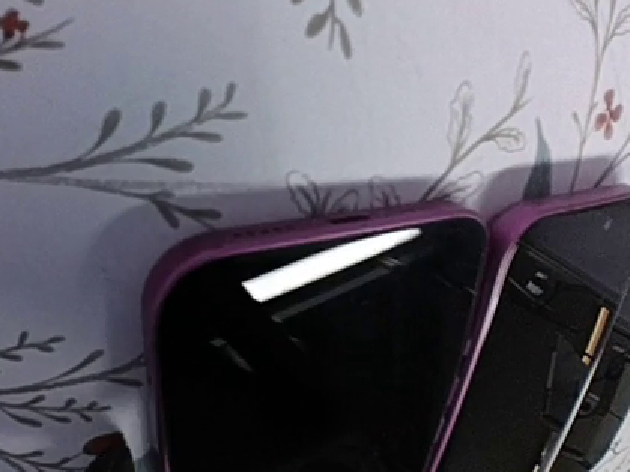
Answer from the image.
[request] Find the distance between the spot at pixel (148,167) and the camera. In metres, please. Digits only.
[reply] 0.072
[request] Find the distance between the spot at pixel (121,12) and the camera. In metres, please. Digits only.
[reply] 0.061
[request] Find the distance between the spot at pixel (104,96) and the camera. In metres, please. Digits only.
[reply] 0.065
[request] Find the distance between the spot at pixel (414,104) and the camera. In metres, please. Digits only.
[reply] 0.090
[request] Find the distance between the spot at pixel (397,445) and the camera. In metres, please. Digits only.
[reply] 0.119
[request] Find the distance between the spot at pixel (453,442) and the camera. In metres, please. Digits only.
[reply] 0.132
